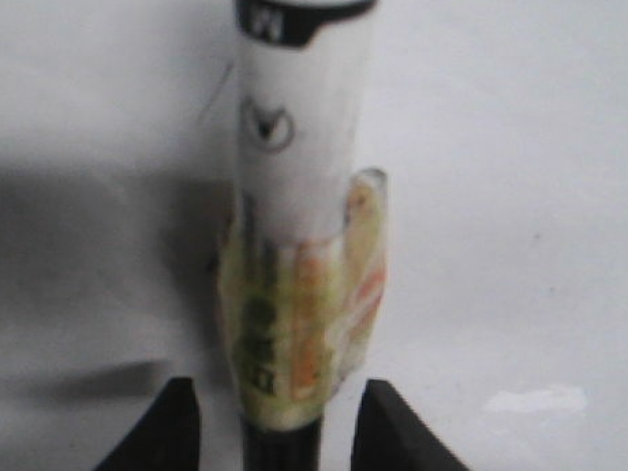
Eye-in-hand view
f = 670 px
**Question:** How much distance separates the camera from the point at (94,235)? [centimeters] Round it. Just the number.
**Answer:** 12

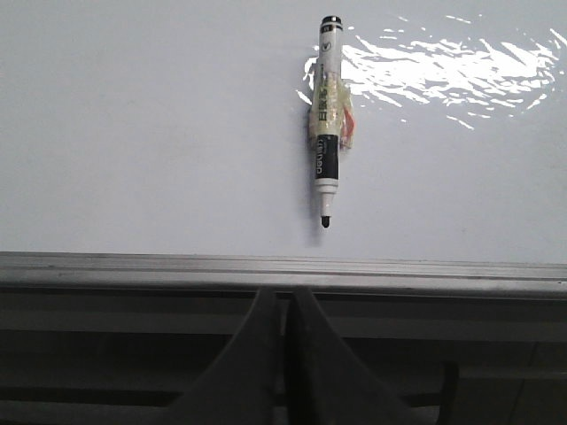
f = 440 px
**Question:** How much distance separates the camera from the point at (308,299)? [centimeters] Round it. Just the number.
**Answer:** 10

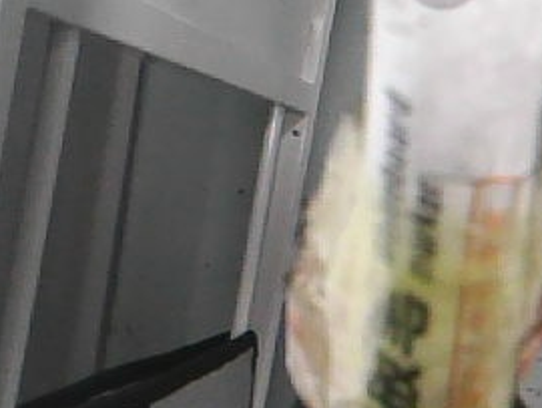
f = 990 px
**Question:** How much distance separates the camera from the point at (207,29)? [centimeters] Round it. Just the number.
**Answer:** 48

